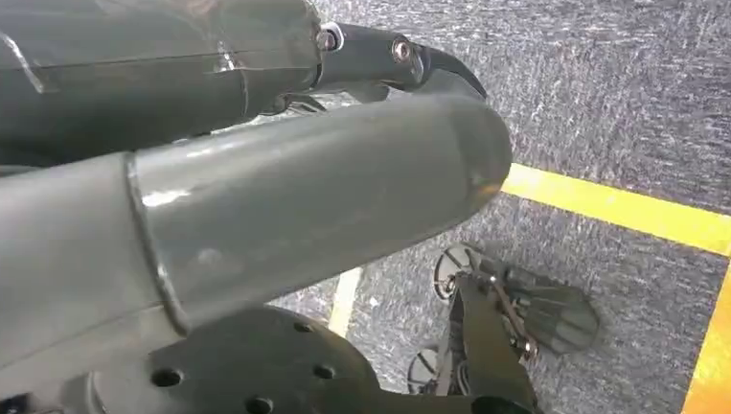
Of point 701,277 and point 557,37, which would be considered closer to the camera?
point 701,277

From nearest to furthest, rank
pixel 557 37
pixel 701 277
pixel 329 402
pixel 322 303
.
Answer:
pixel 329 402 → pixel 701 277 → pixel 557 37 → pixel 322 303

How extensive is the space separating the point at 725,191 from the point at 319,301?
688 millimetres

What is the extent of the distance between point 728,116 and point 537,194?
223mm

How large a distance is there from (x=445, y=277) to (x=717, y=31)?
1.518 ft

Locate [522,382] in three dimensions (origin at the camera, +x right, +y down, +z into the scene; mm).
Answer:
(114, 127, 293)

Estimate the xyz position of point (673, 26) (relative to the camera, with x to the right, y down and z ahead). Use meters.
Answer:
(0.371, -0.217, 0.485)

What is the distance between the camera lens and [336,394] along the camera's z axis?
154 mm

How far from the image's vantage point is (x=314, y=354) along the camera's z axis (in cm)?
17.1

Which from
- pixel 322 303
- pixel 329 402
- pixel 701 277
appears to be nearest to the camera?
pixel 329 402

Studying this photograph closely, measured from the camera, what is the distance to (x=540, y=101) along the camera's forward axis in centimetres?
58.1

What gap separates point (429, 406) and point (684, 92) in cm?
48.7

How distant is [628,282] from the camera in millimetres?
510

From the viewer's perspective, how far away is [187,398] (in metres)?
0.133

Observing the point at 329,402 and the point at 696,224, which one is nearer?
the point at 329,402

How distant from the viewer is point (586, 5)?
0.545 meters

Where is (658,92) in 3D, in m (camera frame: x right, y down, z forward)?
(0.358, -0.140, 0.493)

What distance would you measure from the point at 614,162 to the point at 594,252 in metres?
0.120

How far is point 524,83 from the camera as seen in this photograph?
0.596 meters

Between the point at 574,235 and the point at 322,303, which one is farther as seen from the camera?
the point at 322,303

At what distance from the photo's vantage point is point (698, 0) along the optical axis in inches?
18.54

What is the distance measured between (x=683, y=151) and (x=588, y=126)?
0.110m

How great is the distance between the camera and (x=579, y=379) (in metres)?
0.545
